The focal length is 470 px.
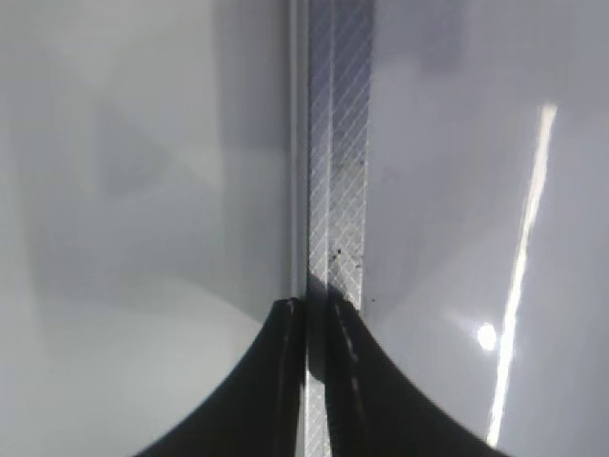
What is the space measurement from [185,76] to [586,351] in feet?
0.51

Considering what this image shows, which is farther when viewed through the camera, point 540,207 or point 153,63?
point 540,207

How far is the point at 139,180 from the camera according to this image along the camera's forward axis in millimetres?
108

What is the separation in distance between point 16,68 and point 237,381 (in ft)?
0.25

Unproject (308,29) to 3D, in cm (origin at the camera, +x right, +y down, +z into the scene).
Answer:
(0.1, -3.8, 9.8)

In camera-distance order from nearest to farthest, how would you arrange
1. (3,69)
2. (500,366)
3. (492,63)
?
1. (3,69)
2. (492,63)
3. (500,366)

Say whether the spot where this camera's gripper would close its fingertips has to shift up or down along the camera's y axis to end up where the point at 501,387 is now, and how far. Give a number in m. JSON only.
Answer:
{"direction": "down", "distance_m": 0.024}

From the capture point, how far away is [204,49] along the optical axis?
103 mm

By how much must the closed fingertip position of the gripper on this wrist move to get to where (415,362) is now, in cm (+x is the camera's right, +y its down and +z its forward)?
(3.0, 1.1, 1.5)

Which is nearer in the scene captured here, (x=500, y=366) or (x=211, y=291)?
(x=211, y=291)

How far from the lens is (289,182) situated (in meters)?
0.12

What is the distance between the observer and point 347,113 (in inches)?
3.95

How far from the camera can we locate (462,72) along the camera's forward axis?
0.366 feet

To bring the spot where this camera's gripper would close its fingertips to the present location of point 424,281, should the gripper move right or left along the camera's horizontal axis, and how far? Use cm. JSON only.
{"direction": "right", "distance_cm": 3.0}

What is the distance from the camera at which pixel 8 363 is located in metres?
0.11

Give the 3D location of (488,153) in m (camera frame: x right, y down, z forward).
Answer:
(0.047, -0.015, 0.121)

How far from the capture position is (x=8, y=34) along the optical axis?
0.303 feet

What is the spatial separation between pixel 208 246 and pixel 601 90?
0.11 m

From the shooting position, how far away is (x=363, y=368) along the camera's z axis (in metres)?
0.08

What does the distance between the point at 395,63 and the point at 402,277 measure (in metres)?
0.05

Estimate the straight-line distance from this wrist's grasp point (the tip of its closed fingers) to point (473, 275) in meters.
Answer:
0.05

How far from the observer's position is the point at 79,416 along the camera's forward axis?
121mm

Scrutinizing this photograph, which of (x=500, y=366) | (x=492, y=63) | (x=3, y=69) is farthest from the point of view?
(x=500, y=366)

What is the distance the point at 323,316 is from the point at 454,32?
0.235ft

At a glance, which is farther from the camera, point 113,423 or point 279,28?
point 113,423

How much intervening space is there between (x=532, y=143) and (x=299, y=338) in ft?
0.26

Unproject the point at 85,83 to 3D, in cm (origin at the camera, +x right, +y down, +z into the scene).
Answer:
(-4.6, -2.7, 9.9)
